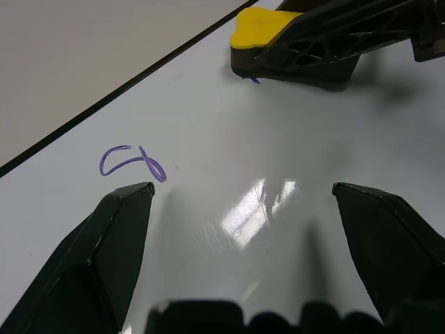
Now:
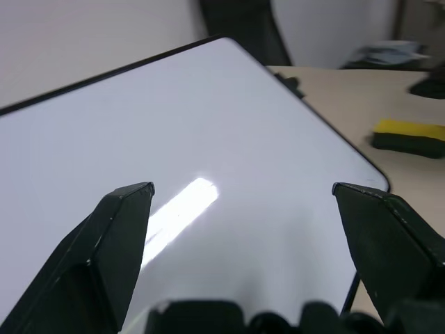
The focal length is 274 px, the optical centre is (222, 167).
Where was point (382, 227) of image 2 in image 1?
on the gripper
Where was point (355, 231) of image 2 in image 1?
on the gripper
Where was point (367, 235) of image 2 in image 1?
on the gripper
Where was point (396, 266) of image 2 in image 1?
on the gripper
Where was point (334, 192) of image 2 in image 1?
on the gripper
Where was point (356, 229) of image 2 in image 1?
on the gripper
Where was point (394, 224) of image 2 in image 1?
on the gripper
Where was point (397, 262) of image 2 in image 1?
on the gripper
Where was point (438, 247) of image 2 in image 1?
on the gripper
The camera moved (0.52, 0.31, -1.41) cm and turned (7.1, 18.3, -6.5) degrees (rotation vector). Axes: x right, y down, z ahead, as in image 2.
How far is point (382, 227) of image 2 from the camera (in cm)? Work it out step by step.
Match in image 1: it moves with the camera, so can't triangulate
Estimated depth ~ 7.5 cm
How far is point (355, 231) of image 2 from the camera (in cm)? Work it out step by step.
Match in image 1: it moves with the camera, so can't triangulate
Estimated depth ~ 9.1 cm
